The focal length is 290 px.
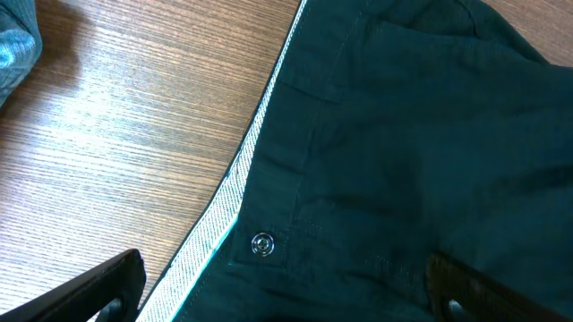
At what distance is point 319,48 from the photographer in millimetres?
201

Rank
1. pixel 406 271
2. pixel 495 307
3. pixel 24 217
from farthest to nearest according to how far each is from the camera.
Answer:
pixel 406 271 → pixel 24 217 → pixel 495 307

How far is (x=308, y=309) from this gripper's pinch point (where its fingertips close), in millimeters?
130

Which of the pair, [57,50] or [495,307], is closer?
[495,307]

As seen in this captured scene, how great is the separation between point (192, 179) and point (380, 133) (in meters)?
0.137

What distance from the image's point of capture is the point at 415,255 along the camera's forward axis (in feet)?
0.729

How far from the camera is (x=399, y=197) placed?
0.219 meters

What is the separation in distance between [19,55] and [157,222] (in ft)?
0.386

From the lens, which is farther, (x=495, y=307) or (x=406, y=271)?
(x=406, y=271)

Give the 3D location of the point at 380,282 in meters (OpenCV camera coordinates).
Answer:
(0.070, 0.089, 0.214)

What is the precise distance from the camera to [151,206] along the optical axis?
0.625 ft

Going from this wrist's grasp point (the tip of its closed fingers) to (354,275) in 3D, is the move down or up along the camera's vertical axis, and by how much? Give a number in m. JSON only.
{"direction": "down", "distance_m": 0.048}

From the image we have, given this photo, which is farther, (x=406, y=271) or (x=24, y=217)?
(x=406, y=271)

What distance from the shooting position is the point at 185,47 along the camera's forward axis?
19.3cm

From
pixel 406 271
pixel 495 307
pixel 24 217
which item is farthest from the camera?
pixel 406 271

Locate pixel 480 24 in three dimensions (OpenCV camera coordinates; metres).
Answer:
(0.151, -0.107, 0.225)

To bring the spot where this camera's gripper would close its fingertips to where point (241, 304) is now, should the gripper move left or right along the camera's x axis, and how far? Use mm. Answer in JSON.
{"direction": "left", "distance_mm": 30}

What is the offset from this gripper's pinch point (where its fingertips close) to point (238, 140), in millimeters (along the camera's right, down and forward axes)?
(-32, -48, 106)

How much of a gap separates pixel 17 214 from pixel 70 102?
0.075 meters

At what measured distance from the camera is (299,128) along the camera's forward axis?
201mm

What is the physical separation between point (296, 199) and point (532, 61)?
8.85 inches

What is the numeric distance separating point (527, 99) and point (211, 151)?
253 mm

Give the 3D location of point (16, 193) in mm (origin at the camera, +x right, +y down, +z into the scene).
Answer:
(-165, 20, 176)

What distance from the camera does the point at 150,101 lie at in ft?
0.622

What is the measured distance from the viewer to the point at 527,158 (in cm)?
23.8

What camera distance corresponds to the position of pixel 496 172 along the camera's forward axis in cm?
23.4

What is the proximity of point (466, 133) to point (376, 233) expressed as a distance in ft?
0.355
